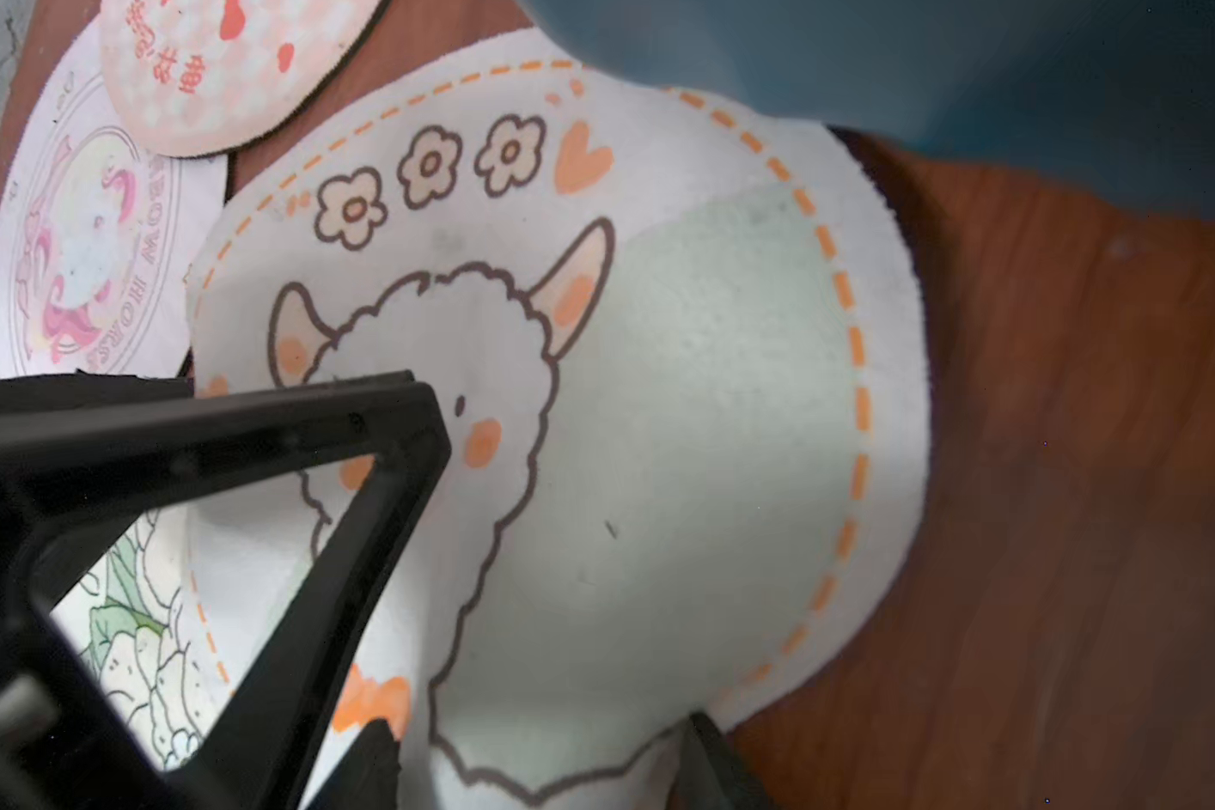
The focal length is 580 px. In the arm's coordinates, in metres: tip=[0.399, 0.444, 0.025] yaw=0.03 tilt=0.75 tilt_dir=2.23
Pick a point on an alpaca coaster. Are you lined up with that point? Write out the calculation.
Alpaca coaster: pixel (623, 258)
Spot straight below the gripper: (563, 742)
Error right in the picture ≈ 0.011 m
Error up in the picture ≈ 0.080 m
Picture right, in the arm's axes = (cos(yaw), sin(yaw)) = (cos(0.03), sin(0.03)) = (1.000, 0.030)
Picture up, in the arm's axes = (-sin(yaw), cos(yaw)) = (-0.030, 1.000)
Move = error right × picture right + error up × picture up = 0.011 × (1.000, 0.030) + 0.080 × (-0.030, 1.000) = (0.009, 0.080) m
New position = tip + move = (0.399, 0.444) + (0.009, 0.080) = (0.408, 0.524) m
Distance to move = √(0.009² + 0.080²) = 0.081 m
Lined up (within 0.02 m)? 0.081 ≥ 0.02, so no
